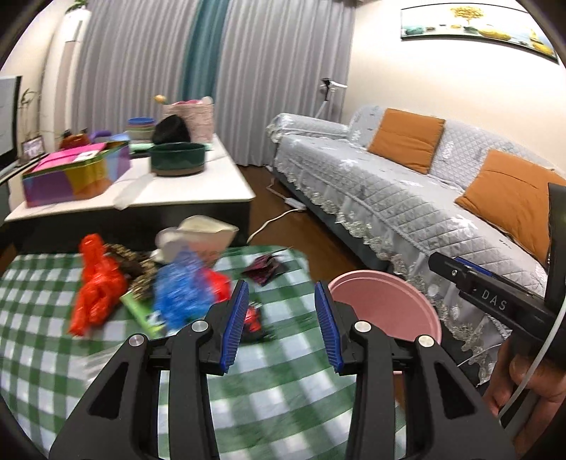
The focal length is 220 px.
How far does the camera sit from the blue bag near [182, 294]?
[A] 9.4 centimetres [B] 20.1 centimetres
B
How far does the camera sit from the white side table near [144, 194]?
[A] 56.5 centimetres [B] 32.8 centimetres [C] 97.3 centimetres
B
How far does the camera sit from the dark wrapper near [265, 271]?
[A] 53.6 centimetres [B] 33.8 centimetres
B
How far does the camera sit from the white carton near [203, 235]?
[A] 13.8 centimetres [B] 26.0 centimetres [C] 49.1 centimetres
B
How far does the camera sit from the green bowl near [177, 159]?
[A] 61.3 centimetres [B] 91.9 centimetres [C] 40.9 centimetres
C
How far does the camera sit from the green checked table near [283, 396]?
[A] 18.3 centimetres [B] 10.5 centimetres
A
